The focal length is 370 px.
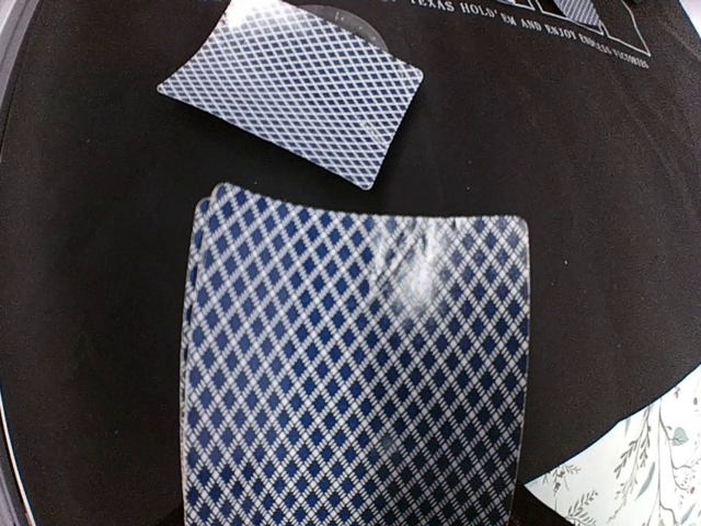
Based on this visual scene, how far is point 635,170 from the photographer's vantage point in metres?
0.18

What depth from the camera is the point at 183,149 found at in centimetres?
11.9

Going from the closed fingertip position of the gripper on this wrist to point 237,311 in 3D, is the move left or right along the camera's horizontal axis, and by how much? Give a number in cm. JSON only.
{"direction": "left", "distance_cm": 1.9}

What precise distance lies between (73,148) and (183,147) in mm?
41

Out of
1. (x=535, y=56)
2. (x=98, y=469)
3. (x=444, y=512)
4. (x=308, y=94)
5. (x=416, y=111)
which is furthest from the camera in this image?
(x=535, y=56)

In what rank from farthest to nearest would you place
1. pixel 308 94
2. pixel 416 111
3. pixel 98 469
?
pixel 416 111
pixel 308 94
pixel 98 469

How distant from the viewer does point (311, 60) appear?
127 millimetres

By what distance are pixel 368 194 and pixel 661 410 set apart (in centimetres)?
22.5

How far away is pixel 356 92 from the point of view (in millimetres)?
131

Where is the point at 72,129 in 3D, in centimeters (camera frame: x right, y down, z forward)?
(-9.8, -4.6, 9.9)

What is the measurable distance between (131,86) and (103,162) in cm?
3.4

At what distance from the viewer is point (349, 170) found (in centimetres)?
11.9

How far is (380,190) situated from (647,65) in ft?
0.95

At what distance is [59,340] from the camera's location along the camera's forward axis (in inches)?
3.48

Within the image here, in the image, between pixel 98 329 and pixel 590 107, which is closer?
pixel 98 329

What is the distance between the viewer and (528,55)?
0.571ft

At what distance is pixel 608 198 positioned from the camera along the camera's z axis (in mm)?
171

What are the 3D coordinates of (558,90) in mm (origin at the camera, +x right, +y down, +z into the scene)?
(117, -97, 175)

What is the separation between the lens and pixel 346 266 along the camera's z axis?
64 millimetres

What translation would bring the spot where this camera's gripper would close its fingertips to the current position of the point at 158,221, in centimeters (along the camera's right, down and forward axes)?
(-6.5, -6.5, 1.8)

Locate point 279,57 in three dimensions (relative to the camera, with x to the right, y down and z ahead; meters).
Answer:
(-0.027, -0.077, 0.125)

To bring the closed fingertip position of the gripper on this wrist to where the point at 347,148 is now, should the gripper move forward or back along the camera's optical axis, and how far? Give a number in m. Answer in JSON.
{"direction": "forward", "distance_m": 0.030}

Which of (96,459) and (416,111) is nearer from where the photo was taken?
(96,459)

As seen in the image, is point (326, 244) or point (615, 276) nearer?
point (326, 244)

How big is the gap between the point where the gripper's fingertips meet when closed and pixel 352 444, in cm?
4.4

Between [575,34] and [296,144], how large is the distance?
222 mm
